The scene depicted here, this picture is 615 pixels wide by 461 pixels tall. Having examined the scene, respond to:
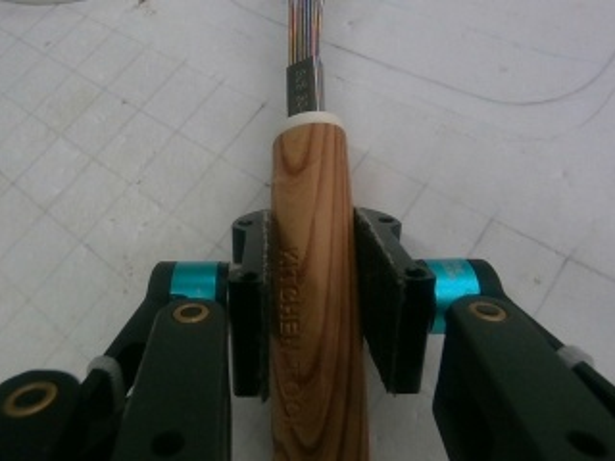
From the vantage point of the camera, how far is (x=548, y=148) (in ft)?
0.394

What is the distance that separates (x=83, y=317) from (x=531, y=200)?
128 mm

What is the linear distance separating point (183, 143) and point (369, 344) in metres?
0.091

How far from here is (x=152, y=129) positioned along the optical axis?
0.139 metres

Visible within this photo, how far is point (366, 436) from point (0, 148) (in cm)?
15.7

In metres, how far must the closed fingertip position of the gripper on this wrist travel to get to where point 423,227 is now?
0.033

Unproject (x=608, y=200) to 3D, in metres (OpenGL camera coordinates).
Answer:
(0.076, 0.008, -0.113)

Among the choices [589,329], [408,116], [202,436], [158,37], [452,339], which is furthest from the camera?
[158,37]

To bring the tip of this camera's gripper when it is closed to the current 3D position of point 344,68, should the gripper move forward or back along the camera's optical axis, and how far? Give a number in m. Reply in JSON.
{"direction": "forward", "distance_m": 0.027}

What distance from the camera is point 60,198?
13.3cm

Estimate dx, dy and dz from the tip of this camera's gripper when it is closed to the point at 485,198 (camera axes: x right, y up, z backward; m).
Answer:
(0.049, 0.015, -0.004)

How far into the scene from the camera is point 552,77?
129 millimetres

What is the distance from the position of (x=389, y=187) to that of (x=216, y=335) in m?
0.076

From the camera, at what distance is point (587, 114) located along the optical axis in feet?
0.403

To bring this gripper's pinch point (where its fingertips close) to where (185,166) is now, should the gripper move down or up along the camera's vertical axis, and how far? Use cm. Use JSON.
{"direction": "up", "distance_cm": 2.7}

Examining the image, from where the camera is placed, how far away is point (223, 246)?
0.119m

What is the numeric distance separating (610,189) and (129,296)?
0.433 feet

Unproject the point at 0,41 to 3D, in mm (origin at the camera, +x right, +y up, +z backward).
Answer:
(-133, 83, -169)

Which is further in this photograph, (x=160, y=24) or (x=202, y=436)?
(x=160, y=24)

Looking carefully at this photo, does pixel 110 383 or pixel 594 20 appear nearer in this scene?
pixel 110 383

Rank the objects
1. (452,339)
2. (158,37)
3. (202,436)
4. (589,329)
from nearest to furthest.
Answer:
(202,436) → (452,339) → (589,329) → (158,37)

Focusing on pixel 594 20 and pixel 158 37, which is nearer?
pixel 594 20

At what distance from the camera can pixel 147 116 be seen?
142mm

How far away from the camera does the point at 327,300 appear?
7.7cm

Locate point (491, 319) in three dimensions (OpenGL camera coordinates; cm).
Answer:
(2.8, -1.4, -6.6)

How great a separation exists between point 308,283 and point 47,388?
0.045m

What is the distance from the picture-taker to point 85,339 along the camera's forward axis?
4.44 inches
